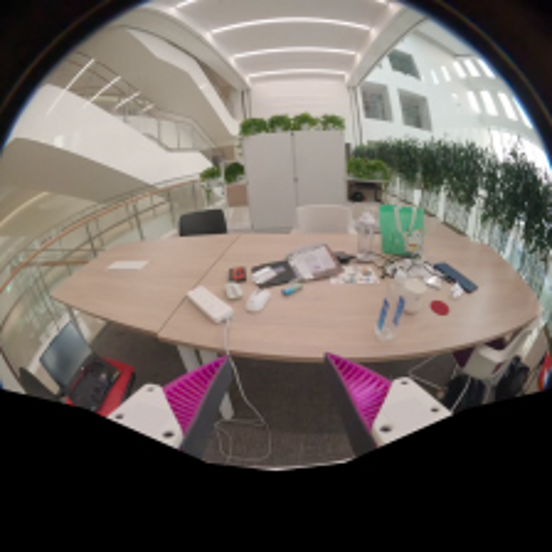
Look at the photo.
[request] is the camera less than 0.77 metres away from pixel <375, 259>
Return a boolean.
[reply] False
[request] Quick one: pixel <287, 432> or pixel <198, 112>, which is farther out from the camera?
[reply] Pixel <198, 112>
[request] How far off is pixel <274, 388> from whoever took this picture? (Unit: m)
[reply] ~1.53 metres
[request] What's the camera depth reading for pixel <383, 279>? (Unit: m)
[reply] ~0.86 metres
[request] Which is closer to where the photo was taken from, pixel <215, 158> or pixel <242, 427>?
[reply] Pixel <242, 427>
